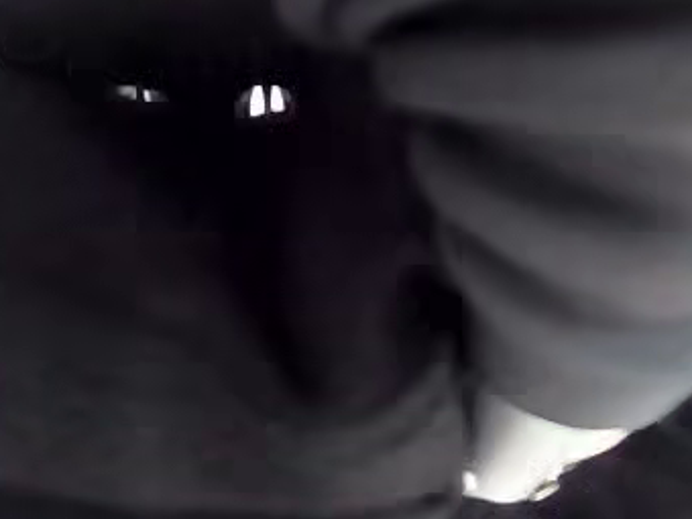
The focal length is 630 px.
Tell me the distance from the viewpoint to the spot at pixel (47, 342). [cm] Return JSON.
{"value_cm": 7.2}
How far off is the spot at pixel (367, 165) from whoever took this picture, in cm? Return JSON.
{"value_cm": 7.7}
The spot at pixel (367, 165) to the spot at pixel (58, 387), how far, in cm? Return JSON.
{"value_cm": 4.5}
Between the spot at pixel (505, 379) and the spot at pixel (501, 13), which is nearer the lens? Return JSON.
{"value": "spot at pixel (501, 13)"}
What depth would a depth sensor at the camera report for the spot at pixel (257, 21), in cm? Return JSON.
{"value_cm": 6.6}
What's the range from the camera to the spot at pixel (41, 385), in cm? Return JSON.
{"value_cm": 7.0}
